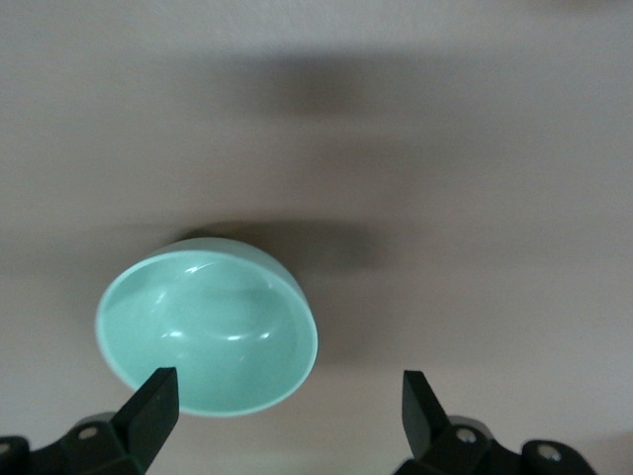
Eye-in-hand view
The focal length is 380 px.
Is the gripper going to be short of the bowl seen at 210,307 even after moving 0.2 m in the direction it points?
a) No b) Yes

a) No

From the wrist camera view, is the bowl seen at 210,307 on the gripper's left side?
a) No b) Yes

b) Yes

